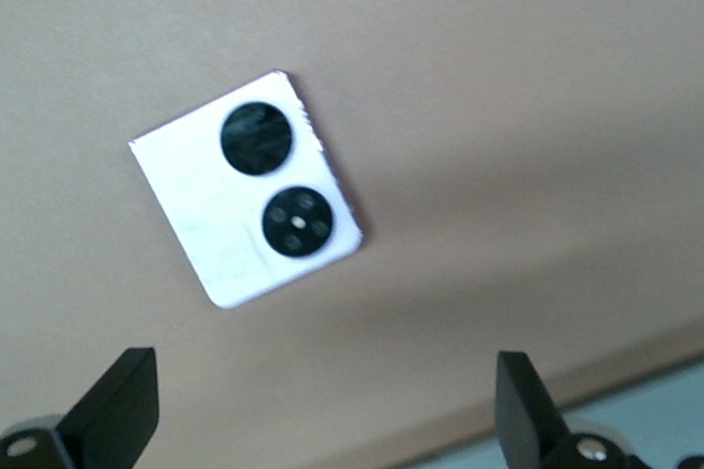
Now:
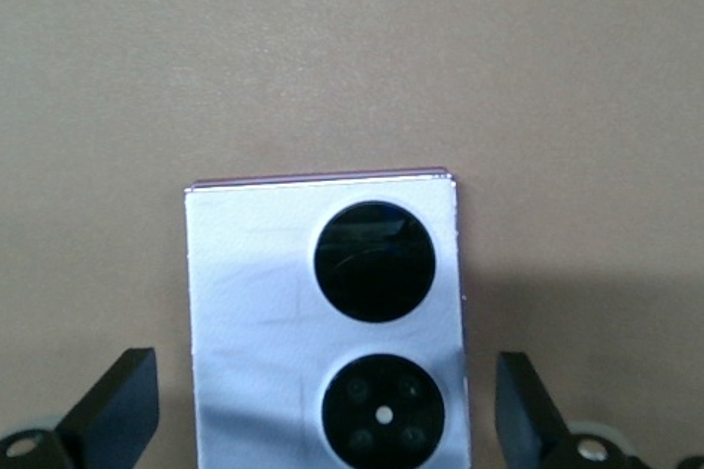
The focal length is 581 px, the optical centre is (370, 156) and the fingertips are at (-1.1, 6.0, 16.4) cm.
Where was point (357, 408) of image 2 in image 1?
[282, 224]
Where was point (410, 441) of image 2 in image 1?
[319, 231]
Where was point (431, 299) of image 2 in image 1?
[297, 146]
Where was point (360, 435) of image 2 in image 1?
[290, 238]
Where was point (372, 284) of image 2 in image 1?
[261, 152]
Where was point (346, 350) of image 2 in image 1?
[262, 195]
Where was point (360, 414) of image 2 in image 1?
[285, 227]
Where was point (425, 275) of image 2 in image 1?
[288, 134]
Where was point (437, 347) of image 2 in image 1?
[312, 172]
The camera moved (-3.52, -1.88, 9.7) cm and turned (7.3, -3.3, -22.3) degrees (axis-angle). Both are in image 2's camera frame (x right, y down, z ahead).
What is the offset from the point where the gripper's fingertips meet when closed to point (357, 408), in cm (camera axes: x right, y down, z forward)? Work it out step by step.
Same point in image 1: (282, 224)
Lens distortion: small
Without the rotation = (282, 224) rotated by (-7.3, 3.3, 22.3) degrees = (280, 265)
Shift in y = 265 - 408 = -143 px
Pixels from centre = 265 - 156 = 109 px
Depth = (focal length · move down - pixels from centre · move ahead) / shift = (581 · (-1.88) - 109 · 9.7) / (-143) = (-1092.28 - 1057.3) / (-143) = -2149.58 / (-143) = 15.0 cm
Right of the camera = (x - centre x) · depth / focal length = (357 - 370) · 15.0 / 581 = -0.3 cm
Down from the camera = (y - centre y) · depth / focal length = (408 - 156) · 15.0 / 581 = 6.5 cm
From the fingertips = (right, down, depth) - fingertips = (-0.3, 6.5, 15.0) - (-1.1, 6.0, 16.4) = (0.8, 0.5, -1.4) cm
Would the fingertips close on that exact spot? yes
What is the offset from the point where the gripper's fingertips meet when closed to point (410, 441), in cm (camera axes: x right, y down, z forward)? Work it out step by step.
Same point in image 1: (319, 231)
Lens distortion: small
Without the rotation = (319, 231) rotated by (-7.3, 3.3, 22.3) degrees = (312, 286)
Shift in y = 286 - 441 = -155 px
Pixels from centre = 286 - 156 = 130 px
Depth = (focal length · move down - pixels from centre · move ahead) / shift = (581 · (-1.88) - 130 · 9.7) / (-155) = (-1092.28 - 1261) / (-155) = -2353.28 / (-155) = 15.2 cm
Right of the camera = (x - centre x) · depth / focal length = (410 - 370) · 15.2 / 581 = 1.0 cm
Down from the camera = (y - centre y) · depth / focal length = (441 - 156) · 15.2 / 581 = 7.5 cm
From the fingertips = (right, down, depth) - fingertips = (1.0, 7.5, 15.2) - (-1.1, 6.0, 16.4) = (2.1, 1.5, -1.2) cm
Would the fingertips close on that exact spot? maybe
